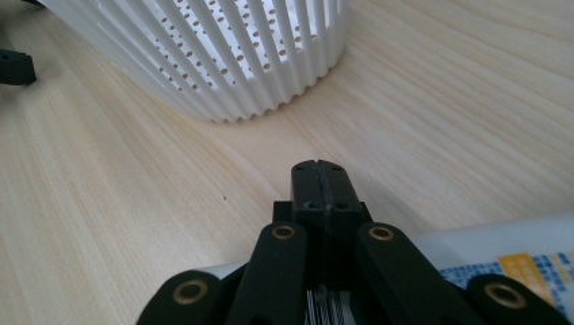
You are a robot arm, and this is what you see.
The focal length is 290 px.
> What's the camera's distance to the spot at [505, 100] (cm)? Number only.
12.9
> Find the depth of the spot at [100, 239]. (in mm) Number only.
146
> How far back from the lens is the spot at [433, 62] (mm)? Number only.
144
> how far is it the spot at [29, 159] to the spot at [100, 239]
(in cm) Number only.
8.3
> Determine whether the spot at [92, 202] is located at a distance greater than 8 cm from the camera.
Yep
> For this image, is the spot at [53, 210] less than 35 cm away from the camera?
Yep
